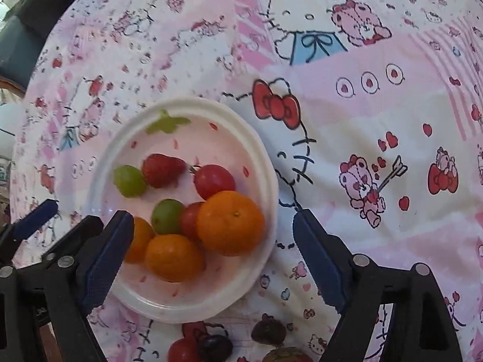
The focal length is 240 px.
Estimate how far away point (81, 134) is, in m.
0.275
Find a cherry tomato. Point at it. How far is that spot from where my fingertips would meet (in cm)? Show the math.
Where the fingertips would meet: at (215, 215), depth: about 12.9 cm
Cherry tomato: at (213, 179), depth: about 17.4 cm
Ahead = object depth - fingertip depth = 17.4 - 12.9 = 4.5 cm
Right of the fingertips: about -0.1 cm
Down from the fingertips: about -1.5 cm
Distance = sqrt(ahead^2 + right^2 + down^2) = sqrt(4.5^2 + (-0.1)^2 + (-1.5)^2) = 4.7 cm
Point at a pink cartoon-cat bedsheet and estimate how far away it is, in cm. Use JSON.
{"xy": [364, 28], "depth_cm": 15.2}
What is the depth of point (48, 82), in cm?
36.2
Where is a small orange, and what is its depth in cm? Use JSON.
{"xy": [230, 221], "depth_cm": 14.0}
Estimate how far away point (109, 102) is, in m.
0.277
